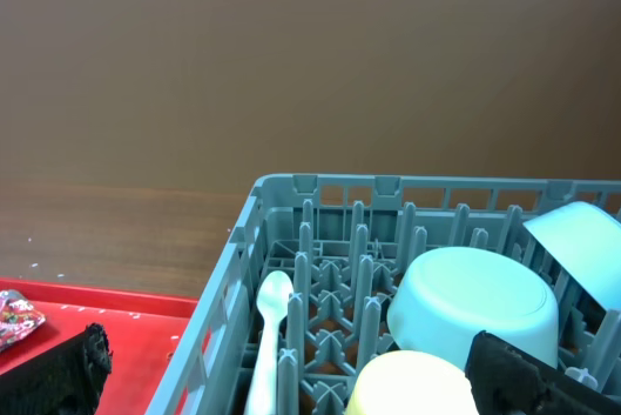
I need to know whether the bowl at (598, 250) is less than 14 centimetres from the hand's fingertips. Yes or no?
no
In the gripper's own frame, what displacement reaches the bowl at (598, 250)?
22.5 centimetres to the right, then 7.0 centimetres down, then 16.8 centimetres forward
